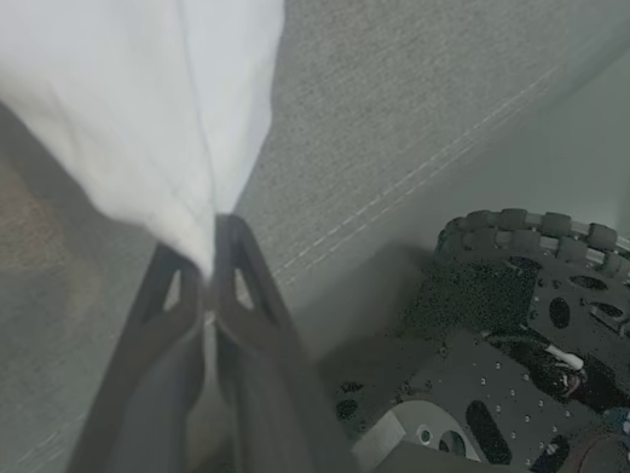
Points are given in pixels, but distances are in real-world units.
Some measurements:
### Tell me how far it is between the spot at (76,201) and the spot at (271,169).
roughly 2 inches

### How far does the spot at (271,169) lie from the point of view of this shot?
Close to 7 inches.

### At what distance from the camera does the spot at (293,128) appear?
The depth is 7 inches.

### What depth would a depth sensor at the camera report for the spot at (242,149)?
5 inches.

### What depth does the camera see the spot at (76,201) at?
Somewhere near 5 inches.

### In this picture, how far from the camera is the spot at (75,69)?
About 4 inches.

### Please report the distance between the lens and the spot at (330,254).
Estimated at 7 inches.

